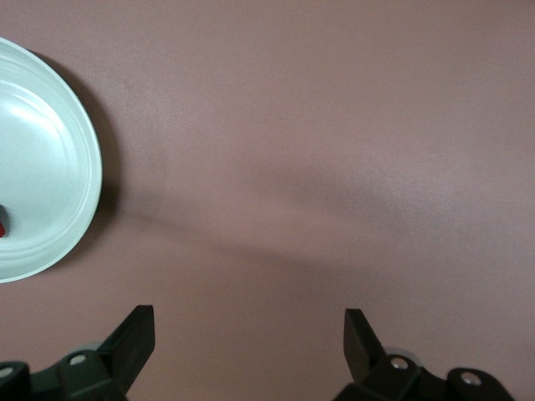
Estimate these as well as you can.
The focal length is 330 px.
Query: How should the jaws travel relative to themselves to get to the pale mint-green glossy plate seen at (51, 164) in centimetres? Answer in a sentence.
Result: Shift 17.7 centimetres to the left, 8.6 centimetres up and 11.9 centimetres forward.
